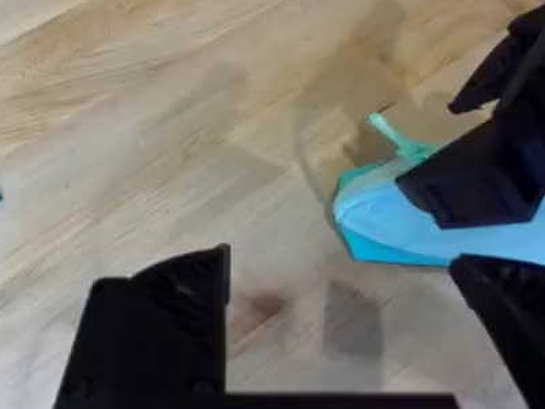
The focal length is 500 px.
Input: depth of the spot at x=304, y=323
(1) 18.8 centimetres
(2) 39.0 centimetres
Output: 2
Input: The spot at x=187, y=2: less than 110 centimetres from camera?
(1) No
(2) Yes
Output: 2
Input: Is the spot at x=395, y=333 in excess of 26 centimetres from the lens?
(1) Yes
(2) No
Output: 1
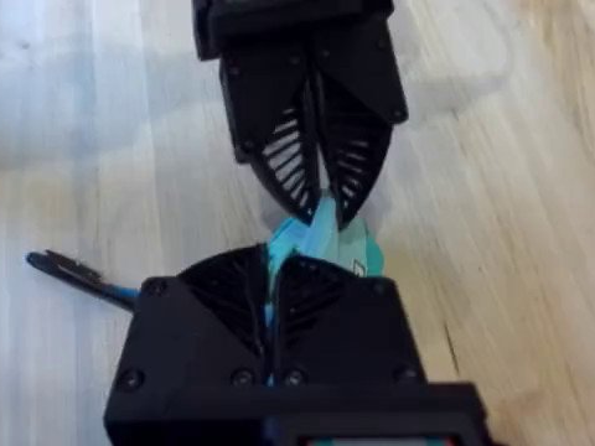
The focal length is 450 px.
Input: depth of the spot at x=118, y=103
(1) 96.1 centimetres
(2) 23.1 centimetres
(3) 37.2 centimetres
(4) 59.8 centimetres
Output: 3
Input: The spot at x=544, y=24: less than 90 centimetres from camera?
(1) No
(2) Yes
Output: 2
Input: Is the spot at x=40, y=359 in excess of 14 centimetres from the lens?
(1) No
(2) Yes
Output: 2
